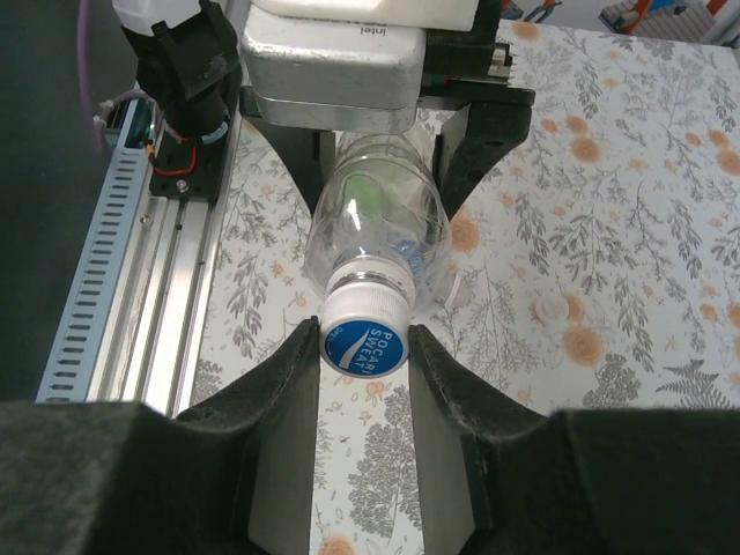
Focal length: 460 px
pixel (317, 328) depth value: 14.4 cm
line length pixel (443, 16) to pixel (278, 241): 39.5 cm
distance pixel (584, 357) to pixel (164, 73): 48.4 cm
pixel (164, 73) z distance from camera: 40.1 cm
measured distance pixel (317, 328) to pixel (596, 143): 56.6 cm
